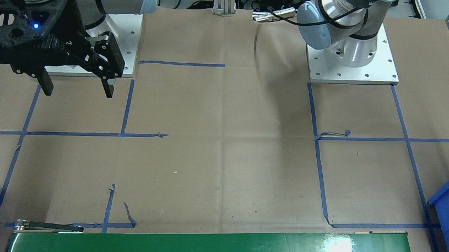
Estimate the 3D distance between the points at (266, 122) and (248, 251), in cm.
37.5
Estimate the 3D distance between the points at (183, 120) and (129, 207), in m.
0.267
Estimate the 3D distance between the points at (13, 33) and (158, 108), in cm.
59.4
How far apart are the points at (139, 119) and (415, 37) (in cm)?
87.5
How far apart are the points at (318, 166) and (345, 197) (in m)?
0.101
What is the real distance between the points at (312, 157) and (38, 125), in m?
0.691
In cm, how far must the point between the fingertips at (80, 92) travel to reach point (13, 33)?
17.8
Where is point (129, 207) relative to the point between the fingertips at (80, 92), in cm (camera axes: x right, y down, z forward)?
-1.2, 20.6, 27.6
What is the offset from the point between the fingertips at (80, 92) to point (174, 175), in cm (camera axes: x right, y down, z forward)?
8.1, 13.5, 31.9
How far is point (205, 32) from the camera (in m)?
1.155
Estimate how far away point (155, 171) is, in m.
0.913
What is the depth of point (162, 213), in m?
0.863
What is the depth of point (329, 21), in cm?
87.1
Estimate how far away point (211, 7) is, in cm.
116.6
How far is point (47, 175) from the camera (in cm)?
89.7
